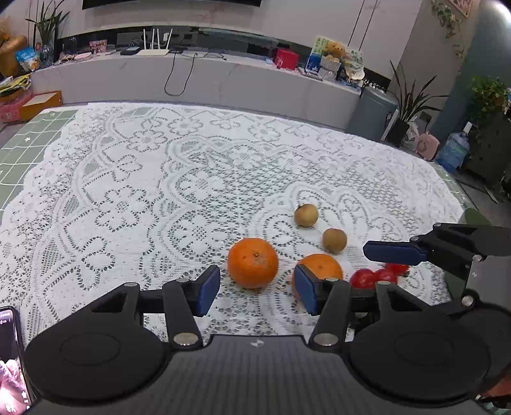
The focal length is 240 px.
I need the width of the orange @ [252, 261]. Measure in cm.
4.2 centimeters
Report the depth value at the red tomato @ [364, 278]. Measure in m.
0.207 meters
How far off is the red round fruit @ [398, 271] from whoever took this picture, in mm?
235 millimeters
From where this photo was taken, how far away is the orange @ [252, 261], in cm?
18.4 centimeters
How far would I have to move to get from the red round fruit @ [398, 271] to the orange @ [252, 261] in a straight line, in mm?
176 millimeters
